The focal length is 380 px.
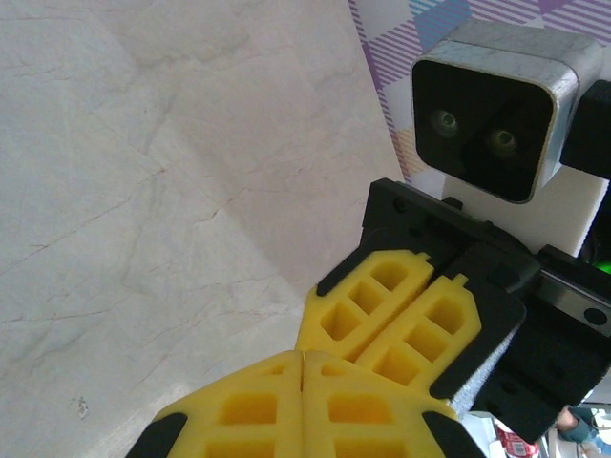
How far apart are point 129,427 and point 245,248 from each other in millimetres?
157

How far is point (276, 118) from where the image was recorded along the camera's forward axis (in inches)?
15.77

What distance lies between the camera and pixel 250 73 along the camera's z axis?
0.380m

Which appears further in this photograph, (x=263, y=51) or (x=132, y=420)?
(x=263, y=51)

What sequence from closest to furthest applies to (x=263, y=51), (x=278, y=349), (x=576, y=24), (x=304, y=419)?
(x=304, y=419), (x=278, y=349), (x=263, y=51), (x=576, y=24)

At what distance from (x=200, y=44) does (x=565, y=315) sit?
1.101 ft

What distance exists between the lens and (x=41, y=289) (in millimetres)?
200

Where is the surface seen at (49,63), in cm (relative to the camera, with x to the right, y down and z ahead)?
(-15.2, -10.1, 22.5)

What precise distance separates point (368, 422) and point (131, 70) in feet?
0.936

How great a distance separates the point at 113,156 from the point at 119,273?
0.078 m

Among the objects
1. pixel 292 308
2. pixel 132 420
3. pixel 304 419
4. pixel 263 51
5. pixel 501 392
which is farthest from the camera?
pixel 263 51

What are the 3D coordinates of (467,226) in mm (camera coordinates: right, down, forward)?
(61, -1, 137)

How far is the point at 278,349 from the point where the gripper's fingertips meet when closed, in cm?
25.5

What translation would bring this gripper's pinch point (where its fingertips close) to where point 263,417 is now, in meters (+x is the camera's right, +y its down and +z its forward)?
(-0.008, 0.001, -0.021)

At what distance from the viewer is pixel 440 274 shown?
0.129m

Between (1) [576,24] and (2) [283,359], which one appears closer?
(2) [283,359]

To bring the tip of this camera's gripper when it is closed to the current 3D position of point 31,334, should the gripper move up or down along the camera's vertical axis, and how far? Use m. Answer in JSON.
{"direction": "down", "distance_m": 0.019}

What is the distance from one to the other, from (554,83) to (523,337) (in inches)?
3.48

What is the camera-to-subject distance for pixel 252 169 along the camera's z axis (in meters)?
0.355

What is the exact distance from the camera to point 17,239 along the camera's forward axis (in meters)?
0.196

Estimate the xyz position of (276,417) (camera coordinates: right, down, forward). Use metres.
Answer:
(-0.004, 0.031, 0.063)

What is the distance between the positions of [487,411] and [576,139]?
0.106 meters

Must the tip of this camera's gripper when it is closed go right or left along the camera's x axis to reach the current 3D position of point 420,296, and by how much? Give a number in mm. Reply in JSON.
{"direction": "right", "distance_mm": 37}

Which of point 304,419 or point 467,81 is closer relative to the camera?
point 304,419

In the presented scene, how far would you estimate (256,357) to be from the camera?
0.314 meters

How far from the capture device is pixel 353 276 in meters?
0.126

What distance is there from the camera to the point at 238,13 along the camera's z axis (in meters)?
0.383
